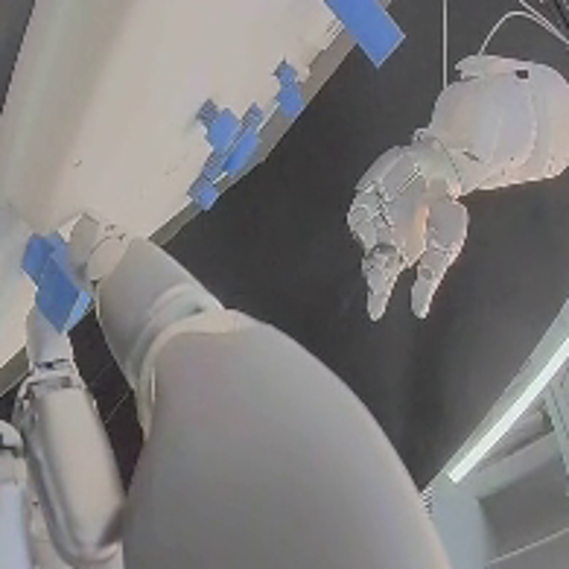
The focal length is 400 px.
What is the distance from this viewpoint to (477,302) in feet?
4.18

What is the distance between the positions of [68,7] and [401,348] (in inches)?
50.56

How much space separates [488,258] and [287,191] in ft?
2.26

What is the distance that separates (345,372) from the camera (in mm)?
1238

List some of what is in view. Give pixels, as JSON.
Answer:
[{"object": "small blue peg", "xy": [53, 278]}]

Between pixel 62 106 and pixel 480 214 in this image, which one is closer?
pixel 62 106

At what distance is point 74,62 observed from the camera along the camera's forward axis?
67mm

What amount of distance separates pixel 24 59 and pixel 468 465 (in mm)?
2982

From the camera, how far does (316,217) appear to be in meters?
1.09

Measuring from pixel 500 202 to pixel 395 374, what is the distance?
0.56 m

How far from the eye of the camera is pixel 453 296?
1254mm

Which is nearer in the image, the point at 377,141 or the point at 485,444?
the point at 377,141

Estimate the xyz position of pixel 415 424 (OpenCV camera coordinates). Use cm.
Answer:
(47.7, 37.1, 135.1)

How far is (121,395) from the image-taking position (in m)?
0.78

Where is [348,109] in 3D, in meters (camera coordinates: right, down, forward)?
(0.179, -0.365, 1.030)

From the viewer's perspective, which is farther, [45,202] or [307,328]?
[307,328]

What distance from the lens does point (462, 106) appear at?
377 millimetres

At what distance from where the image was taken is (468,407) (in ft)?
4.51
